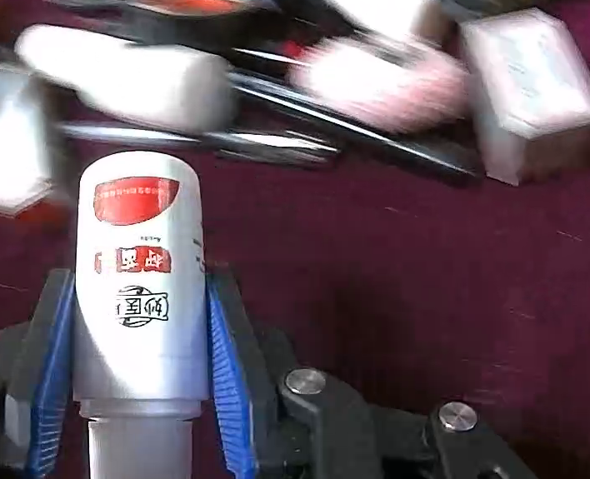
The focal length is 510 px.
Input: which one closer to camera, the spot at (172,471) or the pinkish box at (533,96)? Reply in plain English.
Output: Depth-wise, of the spot at (172,471) and the pinkish box at (533,96), the nearer is the spot at (172,471).
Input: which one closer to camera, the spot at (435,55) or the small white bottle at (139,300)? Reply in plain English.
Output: Depth-wise, of the spot at (435,55) and the small white bottle at (139,300), the nearer is the small white bottle at (139,300).
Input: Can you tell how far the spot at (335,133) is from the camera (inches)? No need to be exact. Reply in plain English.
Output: From the lens, the spot at (335,133) is about 8 in away.
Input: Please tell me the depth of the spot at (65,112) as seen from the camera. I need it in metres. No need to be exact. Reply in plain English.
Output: The camera sees the spot at (65,112) at a depth of 0.24 m.
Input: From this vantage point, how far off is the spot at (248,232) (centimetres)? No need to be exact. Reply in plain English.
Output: Along the camera's viewing axis, the spot at (248,232) is 19 cm out.
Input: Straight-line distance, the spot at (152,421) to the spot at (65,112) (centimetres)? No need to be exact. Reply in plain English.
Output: The vector from the spot at (152,421) to the spot at (65,112) has a length of 20 cm.
